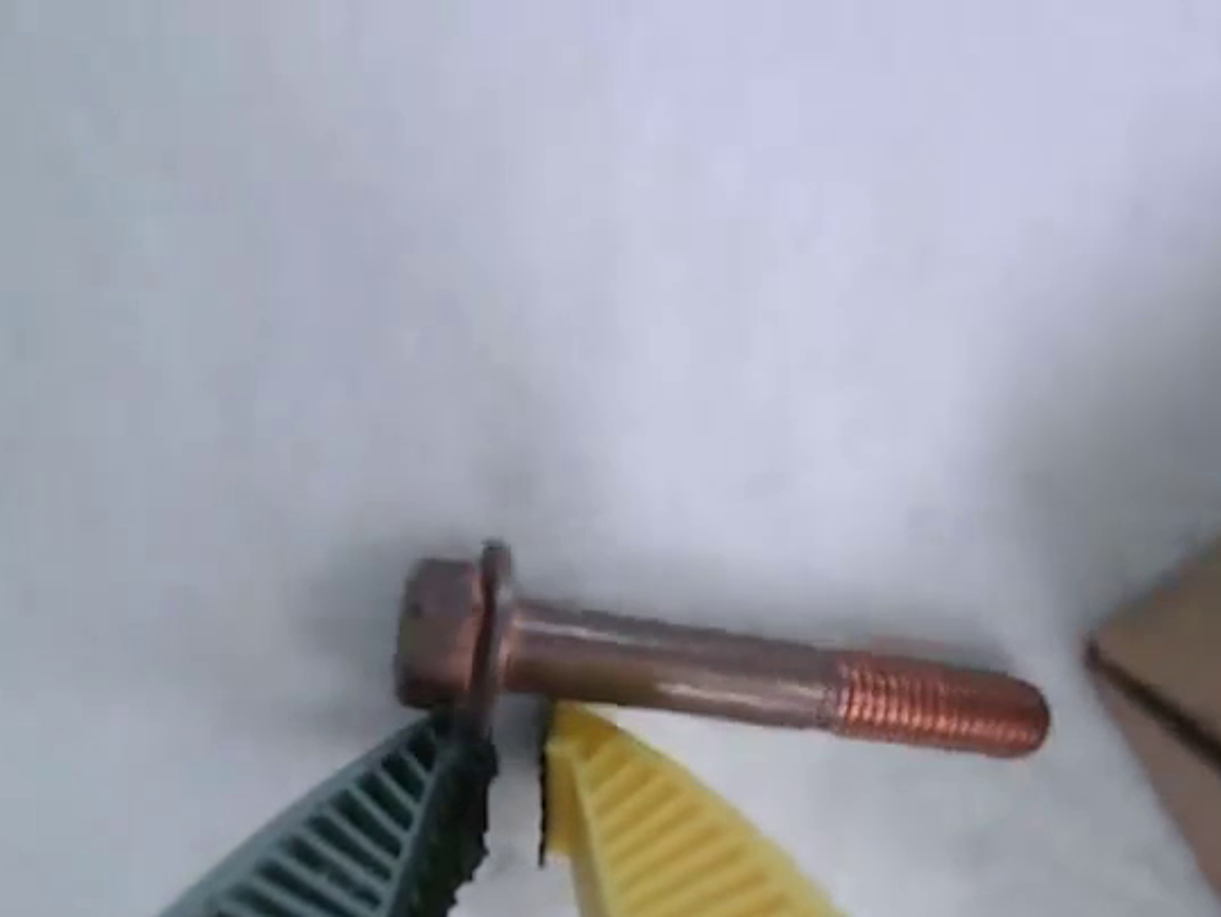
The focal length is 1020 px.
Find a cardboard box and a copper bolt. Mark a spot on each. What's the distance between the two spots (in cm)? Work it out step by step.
Cardboard box: at (1183, 657), depth ~ 13.2 cm
Copper bolt: at (477, 641), depth ~ 12.4 cm
Difference across the image ~ 9.0 cm
Depth difference = 13.2 - 12.4 = 0.8 cm
Distance = sqrt(difference across the image**2 + depth difference**2) = sqrt(9.0**2 + 0.8**2) = 9.0 cm
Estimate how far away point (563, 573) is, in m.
0.138
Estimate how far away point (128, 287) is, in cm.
12.7
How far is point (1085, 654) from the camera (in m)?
0.143
